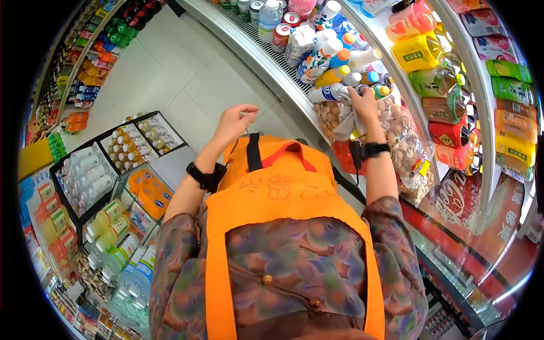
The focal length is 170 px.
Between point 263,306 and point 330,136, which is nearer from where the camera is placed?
point 263,306

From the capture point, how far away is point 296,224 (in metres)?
0.200

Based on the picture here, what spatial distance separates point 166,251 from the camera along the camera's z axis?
208 mm

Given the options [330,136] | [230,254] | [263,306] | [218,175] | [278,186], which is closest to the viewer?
[263,306]

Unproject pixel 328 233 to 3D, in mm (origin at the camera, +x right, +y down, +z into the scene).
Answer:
(52, 71, 195)

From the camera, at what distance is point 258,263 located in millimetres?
148

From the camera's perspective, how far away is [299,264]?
144mm

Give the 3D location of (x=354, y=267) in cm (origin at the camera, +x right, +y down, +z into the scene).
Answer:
(7.7, 10.3, 16.1)

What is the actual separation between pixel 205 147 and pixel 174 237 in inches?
7.47

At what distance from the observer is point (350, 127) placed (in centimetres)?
45.1

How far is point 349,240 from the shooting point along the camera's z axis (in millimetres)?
186

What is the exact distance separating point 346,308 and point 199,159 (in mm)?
346

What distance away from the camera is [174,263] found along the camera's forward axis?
0.170 m

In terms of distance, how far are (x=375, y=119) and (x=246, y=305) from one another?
0.422 meters

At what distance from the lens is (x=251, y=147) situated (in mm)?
422

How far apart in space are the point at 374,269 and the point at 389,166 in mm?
249

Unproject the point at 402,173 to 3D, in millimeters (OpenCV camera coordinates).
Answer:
(402, -2, 491)

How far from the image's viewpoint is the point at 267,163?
38.2 cm

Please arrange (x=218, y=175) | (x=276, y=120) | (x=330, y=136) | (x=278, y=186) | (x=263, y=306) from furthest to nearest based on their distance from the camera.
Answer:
1. (x=276, y=120)
2. (x=330, y=136)
3. (x=218, y=175)
4. (x=278, y=186)
5. (x=263, y=306)

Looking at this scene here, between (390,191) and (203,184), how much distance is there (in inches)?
15.46

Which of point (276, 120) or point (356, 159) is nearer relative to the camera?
point (356, 159)

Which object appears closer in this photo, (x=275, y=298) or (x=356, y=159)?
(x=275, y=298)

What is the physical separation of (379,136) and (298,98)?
0.383 meters
